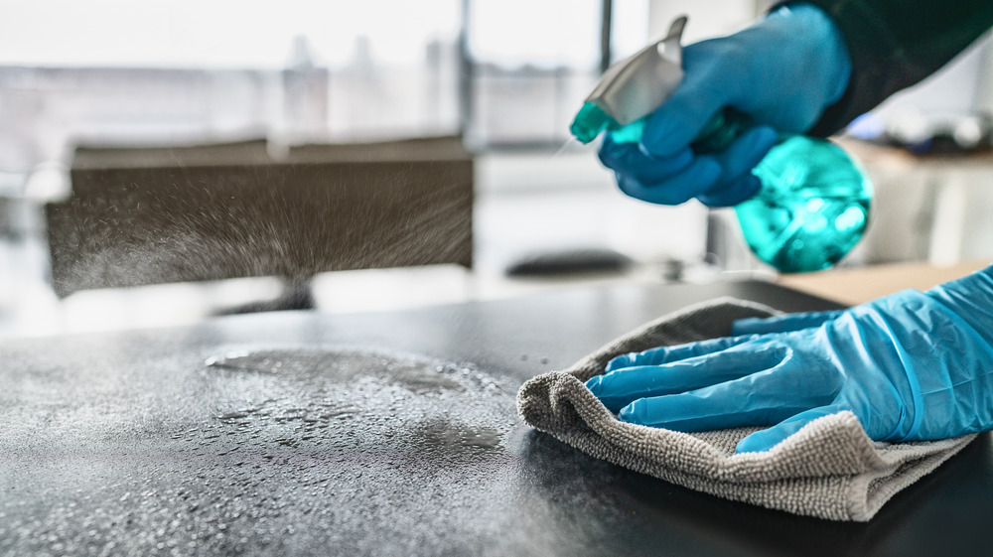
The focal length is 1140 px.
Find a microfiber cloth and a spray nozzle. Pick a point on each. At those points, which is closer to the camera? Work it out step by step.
Microfiber cloth: at (708, 457), depth ≈ 61.2 cm
Spray nozzle: at (633, 87), depth ≈ 74.4 cm
Compare the depths: 61.2 < 74.4
Closer to the camera: microfiber cloth
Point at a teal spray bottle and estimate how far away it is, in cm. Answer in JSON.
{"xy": [787, 175], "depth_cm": 81.3}
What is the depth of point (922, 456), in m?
0.648
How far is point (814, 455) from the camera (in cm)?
59.2
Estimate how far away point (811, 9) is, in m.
0.891
